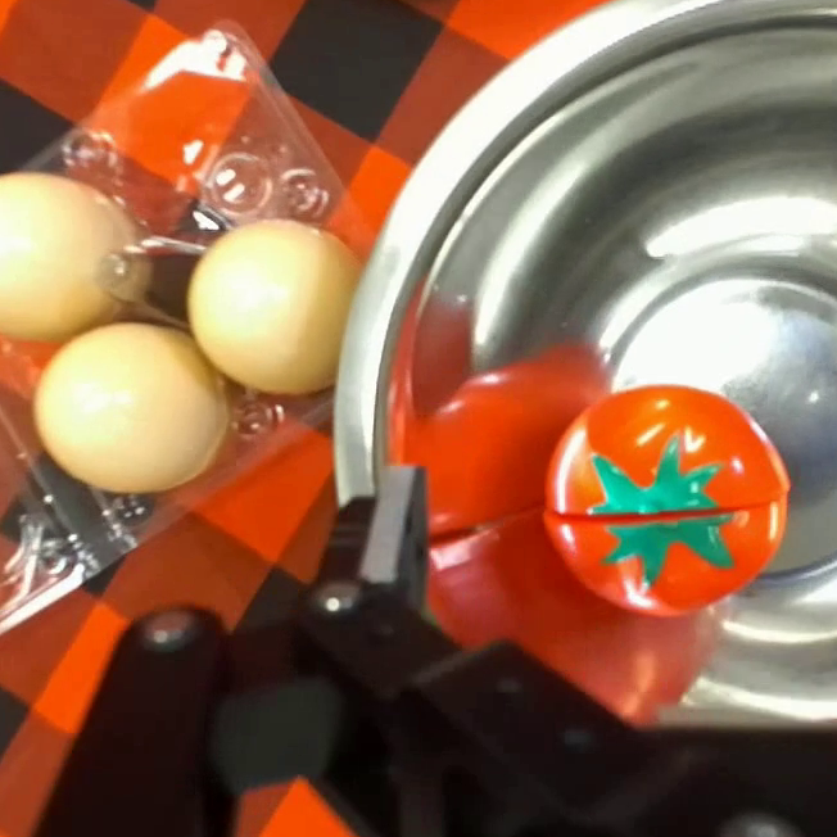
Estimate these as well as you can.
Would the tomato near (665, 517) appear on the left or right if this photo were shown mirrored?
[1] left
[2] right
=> 1
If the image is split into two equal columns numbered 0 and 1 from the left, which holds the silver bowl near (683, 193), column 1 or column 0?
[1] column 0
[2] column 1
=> 2
